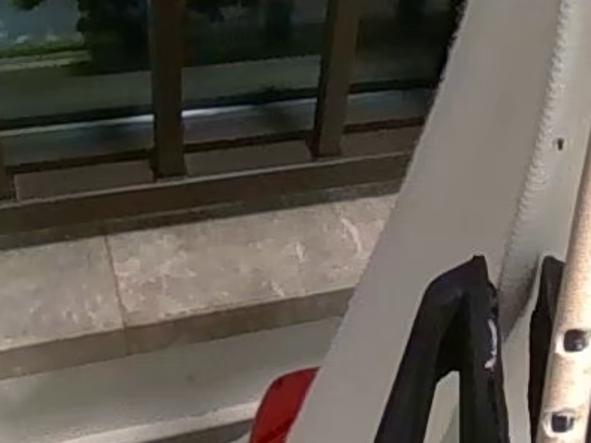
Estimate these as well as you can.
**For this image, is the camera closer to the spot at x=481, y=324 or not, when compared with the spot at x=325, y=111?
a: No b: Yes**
b

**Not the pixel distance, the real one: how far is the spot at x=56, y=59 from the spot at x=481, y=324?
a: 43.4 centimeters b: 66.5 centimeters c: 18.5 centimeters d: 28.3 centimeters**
b

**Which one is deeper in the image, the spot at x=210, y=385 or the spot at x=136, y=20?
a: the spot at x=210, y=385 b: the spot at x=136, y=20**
a

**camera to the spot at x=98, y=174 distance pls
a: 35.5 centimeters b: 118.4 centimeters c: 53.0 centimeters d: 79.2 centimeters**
d

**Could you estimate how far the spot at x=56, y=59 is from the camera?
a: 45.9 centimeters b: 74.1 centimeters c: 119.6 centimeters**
b

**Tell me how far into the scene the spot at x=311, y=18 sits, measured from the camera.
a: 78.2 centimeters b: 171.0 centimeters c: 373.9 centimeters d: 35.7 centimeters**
a

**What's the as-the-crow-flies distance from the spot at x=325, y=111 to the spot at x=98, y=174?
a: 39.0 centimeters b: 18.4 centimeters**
b

